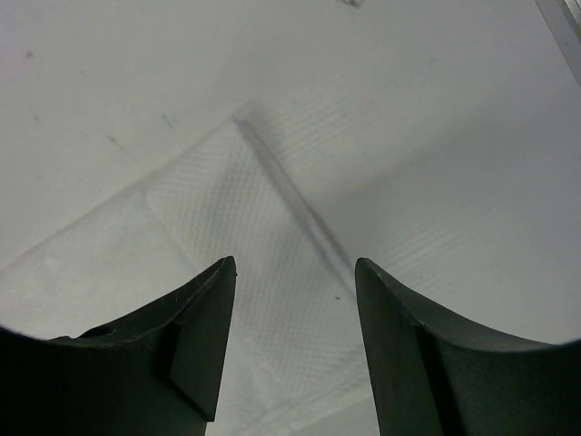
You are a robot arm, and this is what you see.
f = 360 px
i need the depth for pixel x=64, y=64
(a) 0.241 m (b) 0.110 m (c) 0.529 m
(a)
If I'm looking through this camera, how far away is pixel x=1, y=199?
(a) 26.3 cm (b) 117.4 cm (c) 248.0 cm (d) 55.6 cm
(a)
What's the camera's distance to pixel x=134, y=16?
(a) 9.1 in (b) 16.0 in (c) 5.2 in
(a)
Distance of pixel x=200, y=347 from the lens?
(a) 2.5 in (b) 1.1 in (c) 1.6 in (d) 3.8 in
(d)
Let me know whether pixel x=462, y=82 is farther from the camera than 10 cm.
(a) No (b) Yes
(b)
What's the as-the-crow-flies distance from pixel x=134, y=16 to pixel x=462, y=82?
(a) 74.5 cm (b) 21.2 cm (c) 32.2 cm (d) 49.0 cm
(b)
